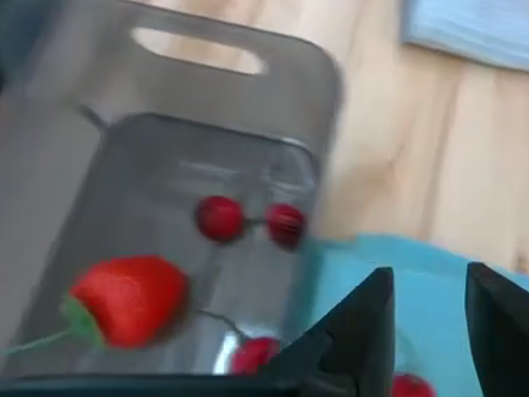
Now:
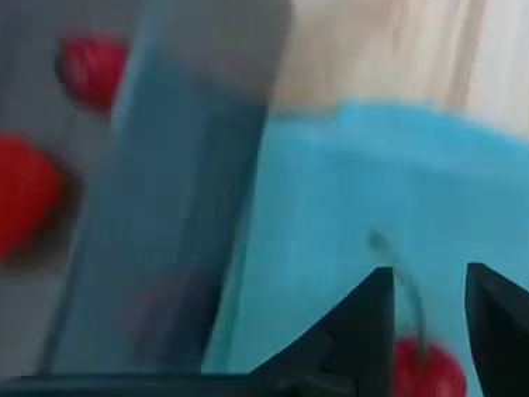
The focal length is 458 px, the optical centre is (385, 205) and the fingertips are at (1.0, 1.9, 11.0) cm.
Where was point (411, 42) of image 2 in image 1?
[397, 200]
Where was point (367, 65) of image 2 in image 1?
[373, 214]
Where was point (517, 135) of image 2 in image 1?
[461, 255]
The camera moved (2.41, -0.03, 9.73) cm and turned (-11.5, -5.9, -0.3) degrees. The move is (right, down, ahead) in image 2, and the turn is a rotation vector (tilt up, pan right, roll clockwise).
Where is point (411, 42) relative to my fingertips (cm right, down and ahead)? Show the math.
Match in image 1: (397, 200)
Lens distortion: small
Corrected for the turn = (397, 200) rotated by (11.5, 5.9, 0.3) degrees = (446, 106)
Shift in y = 106 - 42 = 64 px
Pixels from centre = 106 - 205 = -99 px
Depth = (focal length × move down - pixels from centre × move ahead) / shift = (458 × (-0.03) - (-99) × 9.73) / 64 = (-13.74 - (-963.27)) / 64 = 949.53 / 64 = 14.8 cm
Right of the camera = (x - centre x) × depth / focal length = (411 - 385) × 14.8 / 458 = 0.8 cm
Down from the camera = (y - centre y) × depth / focal length = (42 - 205) × 14.8 / 458 = -5.3 cm
From the fingertips = (right, down, depth) - fingertips = (0.8, -5.3, 14.8) - (1.0, 1.9, 11.0) = (-0.2, -7.2, 3.8) cm
Between the fingers? no
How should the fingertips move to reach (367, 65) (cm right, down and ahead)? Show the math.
Match in image 1: (373, 214)
Lens distortion: small
Corrected for the turn = (373, 214) rotated by (11.5, 5.9, 0.3) degrees = (421, 121)
Shift in y = 121 - 65 = 56 px
Pixels from centre = 121 - 205 = -84 px
Depth = (focal length × move down - pixels from centre × move ahead) / shift = (458 × (-0.03) - (-84) × 9.73) / 56 = (-13.74 - (-817.32)) / 56 = 803.58 / 56 = 14.3 cm
Right of the camera = (x - centre x) × depth / focal length = (367 - 385) × 14.3 / 458 = -0.6 cm
Down from the camera = (y - centre y) × depth / focal length = (65 - 205) × 14.3 / 458 = -4.4 cm
From the fingertips = (right, down, depth) - fingertips = (-0.6, -4.4, 14.3) - (1.0, 1.9, 11.0) = (-1.6, -6.3, 3.3) cm
Between the fingers? no
